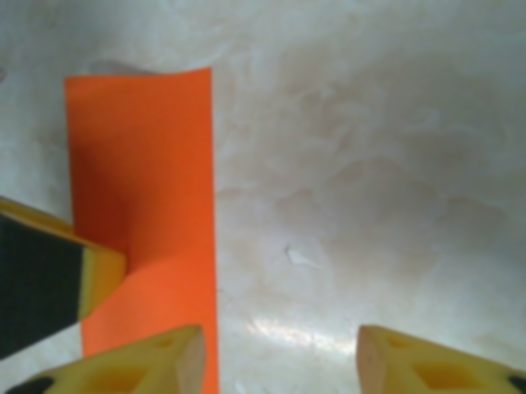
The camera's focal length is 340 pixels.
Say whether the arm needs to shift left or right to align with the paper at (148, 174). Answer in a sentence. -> To bring the tool in line with the paper at (148, 174), nudge it left.
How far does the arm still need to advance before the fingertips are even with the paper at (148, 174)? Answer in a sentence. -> In the gripper's forward direction, the gap from the tips to the paper at (148, 174) measures 11.3 cm.
